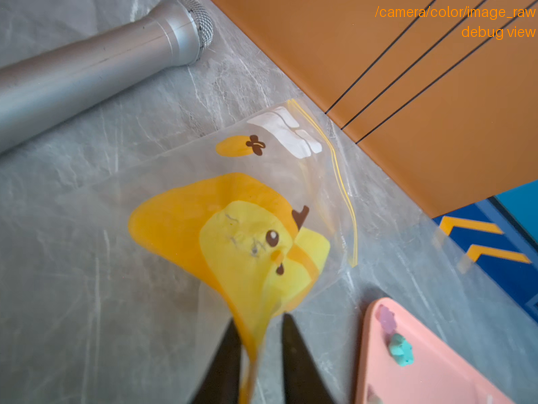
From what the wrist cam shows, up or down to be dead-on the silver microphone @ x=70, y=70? Head up to aim at the silver microphone @ x=70, y=70.
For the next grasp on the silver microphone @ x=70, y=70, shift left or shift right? From what I can see, left.
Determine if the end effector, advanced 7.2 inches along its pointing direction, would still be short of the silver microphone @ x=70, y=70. no
